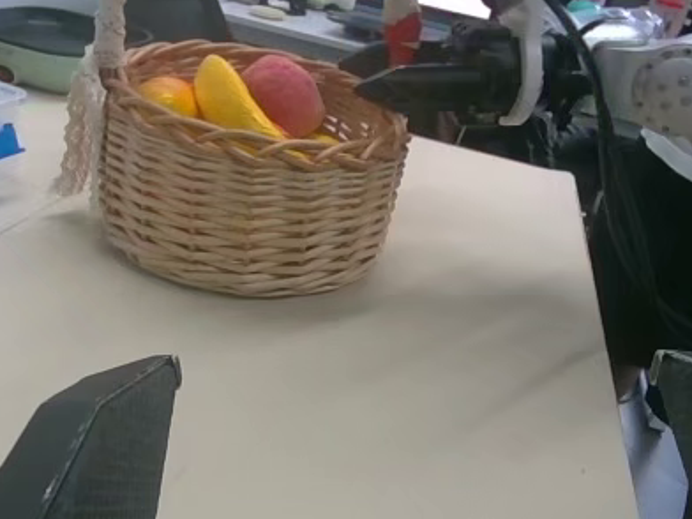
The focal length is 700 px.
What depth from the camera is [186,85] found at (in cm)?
46.5

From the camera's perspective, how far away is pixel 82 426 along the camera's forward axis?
0.069 metres

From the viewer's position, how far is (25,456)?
66 millimetres

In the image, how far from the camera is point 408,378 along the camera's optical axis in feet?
1.270

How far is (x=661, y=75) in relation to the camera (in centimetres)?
42.4

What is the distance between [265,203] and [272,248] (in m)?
0.029

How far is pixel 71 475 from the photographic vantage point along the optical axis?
2.48 inches

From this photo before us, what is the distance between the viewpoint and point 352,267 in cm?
45.3

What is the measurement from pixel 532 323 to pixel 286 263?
0.173 metres

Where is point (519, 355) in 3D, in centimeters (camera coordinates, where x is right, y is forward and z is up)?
(10.7, 43.2, -6.0)

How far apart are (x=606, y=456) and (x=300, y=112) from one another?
11.27 inches

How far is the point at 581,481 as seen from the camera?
1.136 ft

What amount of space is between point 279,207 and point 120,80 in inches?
4.77

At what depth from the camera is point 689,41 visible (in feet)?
1.365

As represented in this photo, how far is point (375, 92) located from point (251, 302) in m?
0.153

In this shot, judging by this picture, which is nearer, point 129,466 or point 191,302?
point 129,466

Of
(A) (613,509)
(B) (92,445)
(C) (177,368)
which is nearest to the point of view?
(B) (92,445)

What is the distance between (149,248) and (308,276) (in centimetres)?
9.6

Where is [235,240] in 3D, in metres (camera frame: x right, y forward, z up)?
(-0.064, 0.403, 0.010)

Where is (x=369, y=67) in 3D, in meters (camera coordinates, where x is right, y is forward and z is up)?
(0.016, 0.493, 0.131)

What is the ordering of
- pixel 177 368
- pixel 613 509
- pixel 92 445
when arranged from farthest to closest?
1. pixel 613 509
2. pixel 177 368
3. pixel 92 445

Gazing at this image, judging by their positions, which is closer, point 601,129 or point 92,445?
point 92,445

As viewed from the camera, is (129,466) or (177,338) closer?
(129,466)
